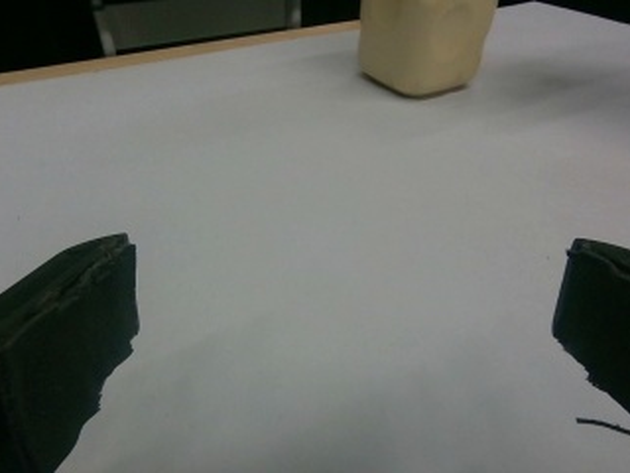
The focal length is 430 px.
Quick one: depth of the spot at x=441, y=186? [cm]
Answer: About 25.1 centimetres
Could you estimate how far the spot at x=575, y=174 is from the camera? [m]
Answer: About 0.266 metres
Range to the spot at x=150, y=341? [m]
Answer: About 0.163 metres
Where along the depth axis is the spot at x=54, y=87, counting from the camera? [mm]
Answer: About 343 millimetres
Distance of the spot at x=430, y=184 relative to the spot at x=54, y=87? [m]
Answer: About 0.309 metres
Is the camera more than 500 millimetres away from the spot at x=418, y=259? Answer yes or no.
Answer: No
